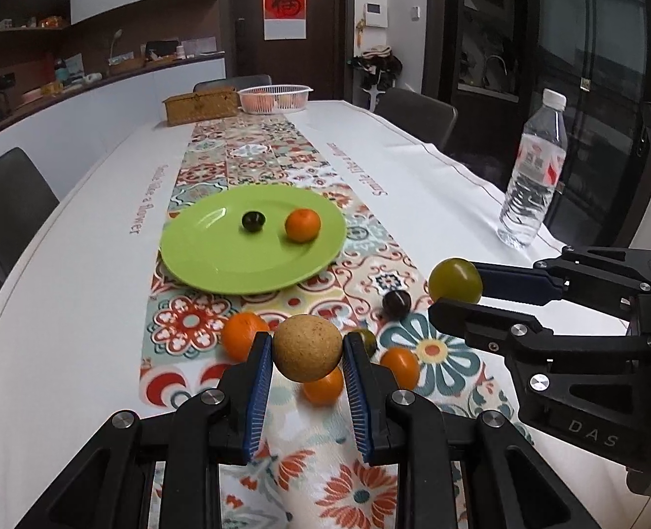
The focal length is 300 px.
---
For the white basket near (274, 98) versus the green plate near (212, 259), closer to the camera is the green plate.
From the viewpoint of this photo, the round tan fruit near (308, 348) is 10 cm away.
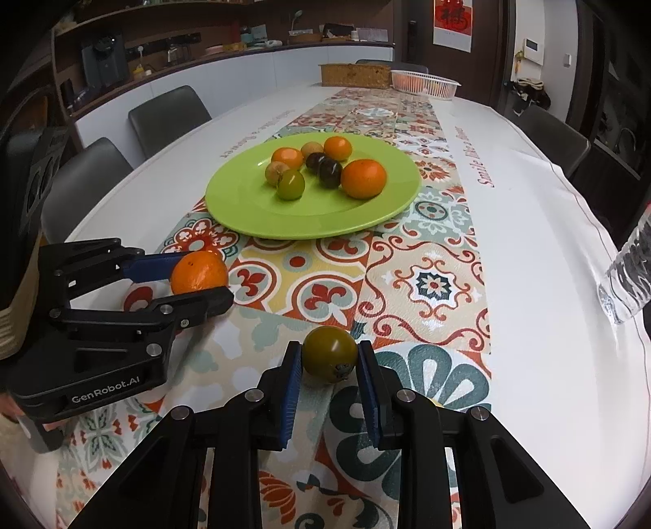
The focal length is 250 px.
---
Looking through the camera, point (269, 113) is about 49 cm away.
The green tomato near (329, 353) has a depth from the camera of 11 cm.
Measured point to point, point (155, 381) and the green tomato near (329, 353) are 7 cm apart.
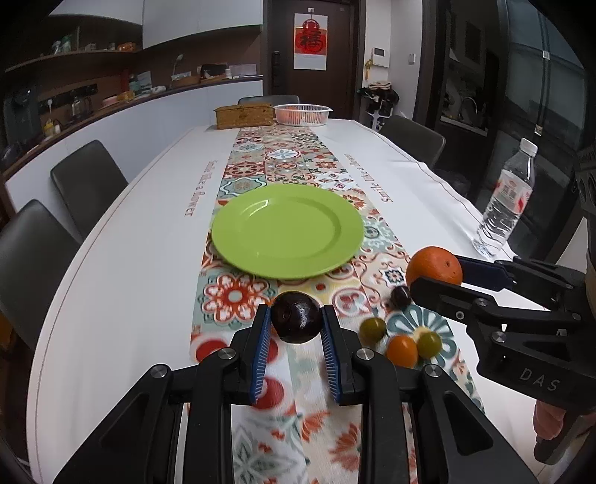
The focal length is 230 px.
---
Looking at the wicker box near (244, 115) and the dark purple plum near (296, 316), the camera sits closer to the dark purple plum.
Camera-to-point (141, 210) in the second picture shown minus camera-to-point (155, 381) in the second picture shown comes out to 19 cm.
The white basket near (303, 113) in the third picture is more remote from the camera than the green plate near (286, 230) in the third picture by 51 cm.
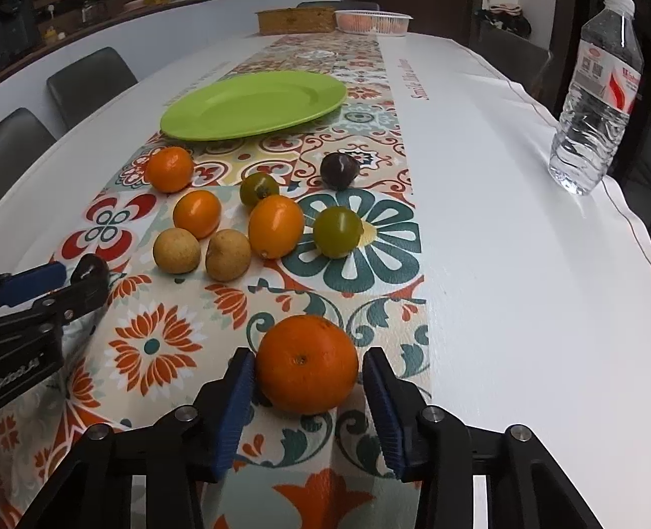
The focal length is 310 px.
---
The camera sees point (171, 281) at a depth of 17 cm.
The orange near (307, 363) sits 11 cm from the camera.
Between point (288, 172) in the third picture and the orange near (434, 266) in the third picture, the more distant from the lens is point (288, 172) in the third picture.
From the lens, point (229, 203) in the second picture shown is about 21 cm away.
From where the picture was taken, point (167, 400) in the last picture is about 12 cm away.
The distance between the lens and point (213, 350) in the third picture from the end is 14 cm.
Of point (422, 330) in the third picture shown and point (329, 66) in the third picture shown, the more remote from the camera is point (329, 66) in the third picture shown.
